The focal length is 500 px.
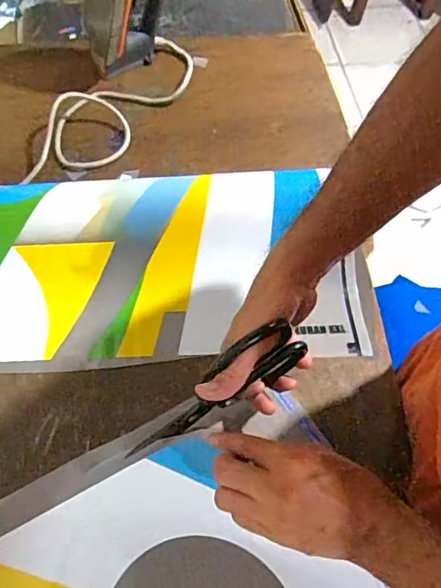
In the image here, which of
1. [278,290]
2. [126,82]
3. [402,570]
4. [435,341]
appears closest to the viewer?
[402,570]

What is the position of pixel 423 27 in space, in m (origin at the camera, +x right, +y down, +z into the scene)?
(0.879, -1.185, 2.569)

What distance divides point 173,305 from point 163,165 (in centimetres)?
23.2

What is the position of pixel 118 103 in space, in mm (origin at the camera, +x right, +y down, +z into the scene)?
(-158, -277, 757)

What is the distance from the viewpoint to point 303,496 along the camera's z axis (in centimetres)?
35.5

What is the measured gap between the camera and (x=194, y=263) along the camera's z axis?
59.4 centimetres

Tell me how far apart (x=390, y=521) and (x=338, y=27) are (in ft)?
8.20

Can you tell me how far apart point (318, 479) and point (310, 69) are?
67.5 centimetres

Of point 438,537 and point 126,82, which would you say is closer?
point 438,537

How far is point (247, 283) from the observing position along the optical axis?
1.958 ft

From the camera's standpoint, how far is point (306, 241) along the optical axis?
16.30 inches

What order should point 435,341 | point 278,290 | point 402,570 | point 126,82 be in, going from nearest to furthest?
point 402,570, point 278,290, point 435,341, point 126,82

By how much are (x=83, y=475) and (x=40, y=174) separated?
16.80 inches

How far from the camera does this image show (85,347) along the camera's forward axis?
1.783 feet

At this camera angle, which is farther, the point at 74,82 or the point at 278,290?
the point at 74,82

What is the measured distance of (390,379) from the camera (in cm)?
55.5

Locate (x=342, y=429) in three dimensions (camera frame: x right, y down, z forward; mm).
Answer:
(115, 138, 510)

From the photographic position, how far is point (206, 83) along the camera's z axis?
0.81m

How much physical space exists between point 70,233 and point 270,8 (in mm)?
620

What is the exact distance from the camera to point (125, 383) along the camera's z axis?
523 millimetres

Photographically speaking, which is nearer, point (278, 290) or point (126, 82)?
point (278, 290)

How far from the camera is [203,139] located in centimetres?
74.3

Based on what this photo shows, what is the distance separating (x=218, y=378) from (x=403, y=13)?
2601 mm
